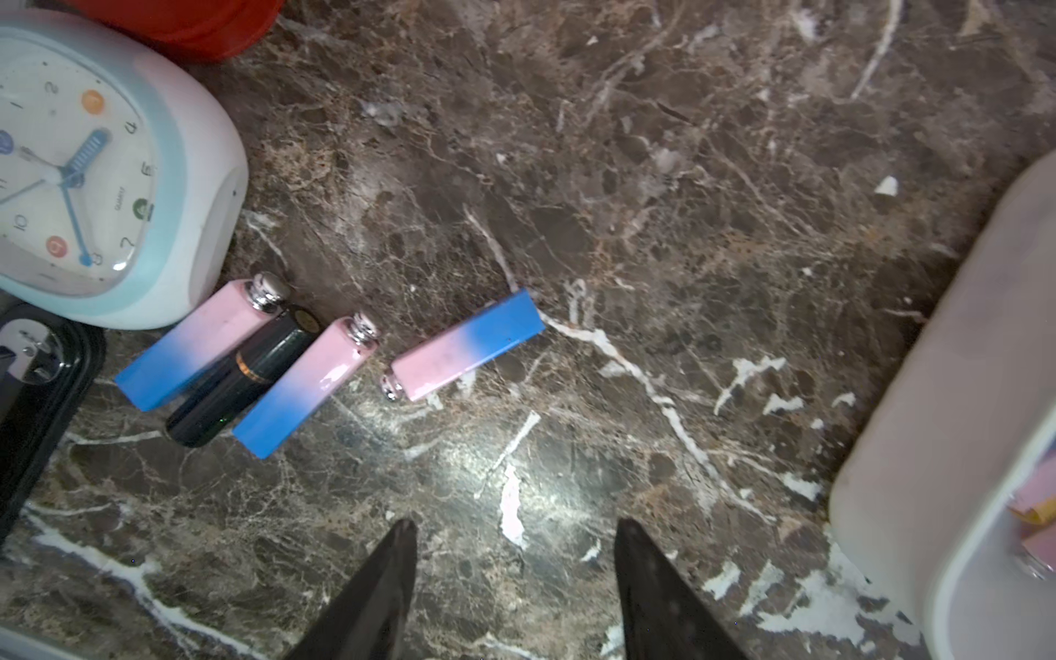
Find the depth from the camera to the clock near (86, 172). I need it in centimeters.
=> About 13.4 centimeters
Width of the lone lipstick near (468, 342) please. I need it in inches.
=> About 0.8 inches
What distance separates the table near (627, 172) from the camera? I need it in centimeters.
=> About 17.4 centimeters
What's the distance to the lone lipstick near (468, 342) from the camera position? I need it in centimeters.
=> About 16.5 centimeters
